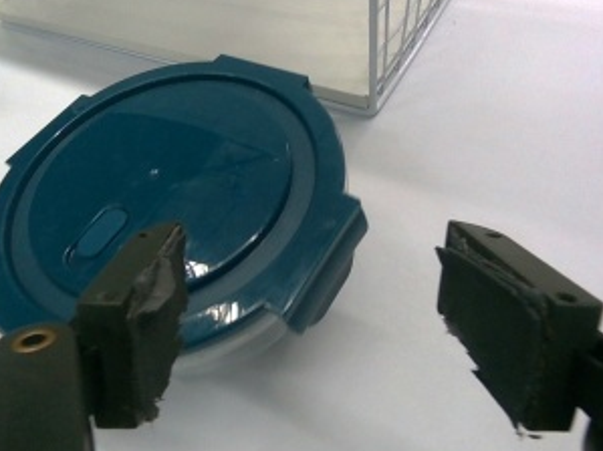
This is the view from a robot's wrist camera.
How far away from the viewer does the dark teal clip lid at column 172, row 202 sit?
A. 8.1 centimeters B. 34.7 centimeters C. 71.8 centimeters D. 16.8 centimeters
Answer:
D
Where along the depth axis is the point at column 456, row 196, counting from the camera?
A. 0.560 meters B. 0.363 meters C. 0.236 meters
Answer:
C
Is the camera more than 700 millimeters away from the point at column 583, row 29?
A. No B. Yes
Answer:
A
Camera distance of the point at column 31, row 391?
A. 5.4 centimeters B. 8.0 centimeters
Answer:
A
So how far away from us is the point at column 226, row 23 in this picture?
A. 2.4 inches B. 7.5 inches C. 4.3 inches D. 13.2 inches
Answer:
D
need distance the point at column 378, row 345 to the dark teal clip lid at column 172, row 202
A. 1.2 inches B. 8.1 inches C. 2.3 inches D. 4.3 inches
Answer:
D
